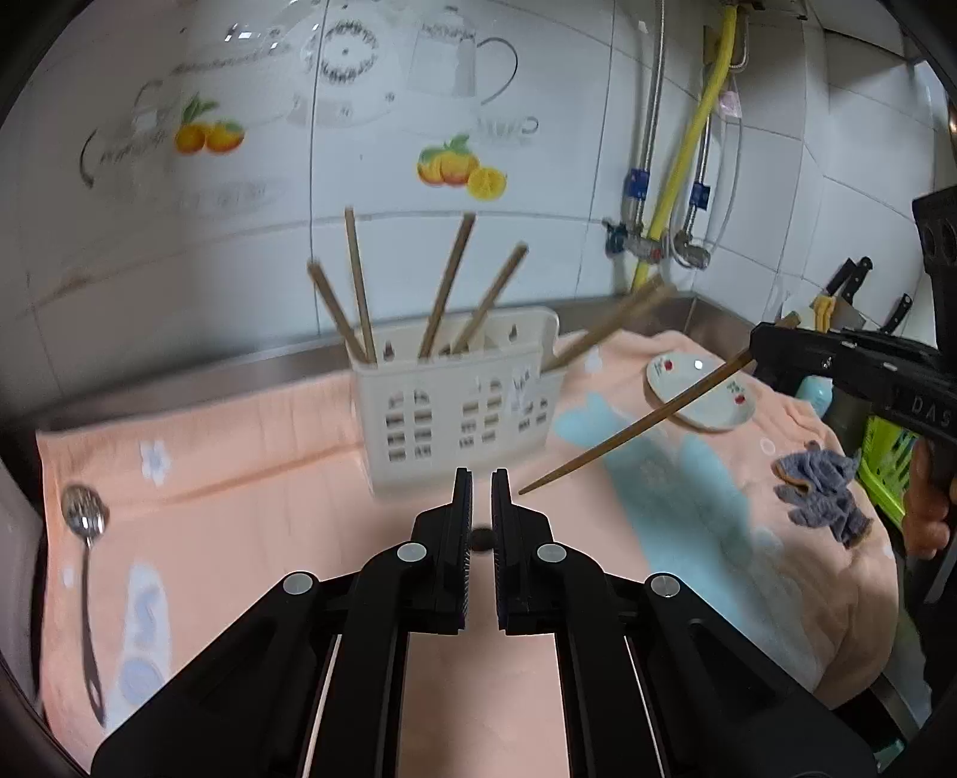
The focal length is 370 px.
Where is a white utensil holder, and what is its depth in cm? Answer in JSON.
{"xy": [473, 409], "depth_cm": 30.0}
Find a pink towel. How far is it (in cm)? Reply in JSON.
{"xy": [231, 495], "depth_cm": 28.8}
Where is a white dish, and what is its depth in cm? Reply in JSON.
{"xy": [725, 406], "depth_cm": 47.8}
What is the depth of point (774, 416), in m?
0.434
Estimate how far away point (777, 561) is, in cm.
26.6
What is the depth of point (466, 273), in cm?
38.8
